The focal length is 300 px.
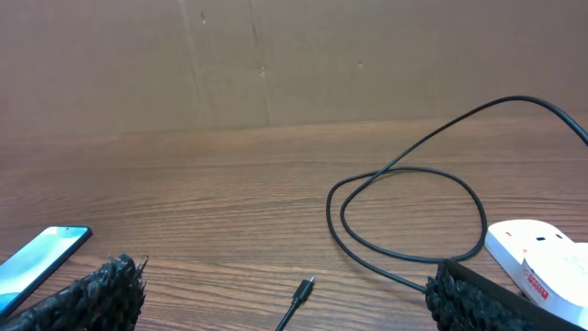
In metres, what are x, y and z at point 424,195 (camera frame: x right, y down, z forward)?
(0.175, 0.041, 0.390)

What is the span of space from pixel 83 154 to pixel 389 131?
645 millimetres

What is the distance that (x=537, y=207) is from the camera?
34.7 cm

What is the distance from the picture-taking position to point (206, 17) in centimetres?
56.9

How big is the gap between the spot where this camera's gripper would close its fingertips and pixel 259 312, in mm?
208

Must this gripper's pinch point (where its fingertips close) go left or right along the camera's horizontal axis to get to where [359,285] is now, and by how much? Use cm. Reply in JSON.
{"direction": "right", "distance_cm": 6.6}

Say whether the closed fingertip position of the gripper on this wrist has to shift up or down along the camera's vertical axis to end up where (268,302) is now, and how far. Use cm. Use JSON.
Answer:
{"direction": "down", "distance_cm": 9.7}

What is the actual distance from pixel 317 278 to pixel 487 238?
0.178 m

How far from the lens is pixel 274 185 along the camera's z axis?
0.453 m

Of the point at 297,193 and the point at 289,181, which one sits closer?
the point at 297,193

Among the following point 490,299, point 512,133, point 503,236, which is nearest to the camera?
point 490,299

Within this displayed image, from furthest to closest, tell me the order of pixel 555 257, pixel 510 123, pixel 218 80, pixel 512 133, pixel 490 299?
pixel 218 80 > pixel 510 123 > pixel 512 133 > pixel 555 257 > pixel 490 299

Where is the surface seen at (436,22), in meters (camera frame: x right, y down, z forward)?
(0.251, -0.244, 0.509)

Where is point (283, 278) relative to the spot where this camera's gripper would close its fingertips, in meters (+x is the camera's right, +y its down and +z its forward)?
(-0.008, 0.082, 0.210)

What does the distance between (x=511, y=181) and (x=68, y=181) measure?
0.721 metres

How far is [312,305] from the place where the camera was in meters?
0.273

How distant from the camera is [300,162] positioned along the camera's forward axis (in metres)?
0.501

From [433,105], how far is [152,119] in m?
0.616

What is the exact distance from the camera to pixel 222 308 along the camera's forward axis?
0.283 m

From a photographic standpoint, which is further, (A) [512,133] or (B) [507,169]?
(A) [512,133]

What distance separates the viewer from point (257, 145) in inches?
22.74

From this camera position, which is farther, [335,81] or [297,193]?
[335,81]

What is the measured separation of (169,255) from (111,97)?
50.7 centimetres

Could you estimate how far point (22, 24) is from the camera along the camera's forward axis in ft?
2.093

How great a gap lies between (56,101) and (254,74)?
0.510 meters

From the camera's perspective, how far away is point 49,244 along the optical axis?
0.383 metres

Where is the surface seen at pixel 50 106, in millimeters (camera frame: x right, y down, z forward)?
(-593, -143, 728)
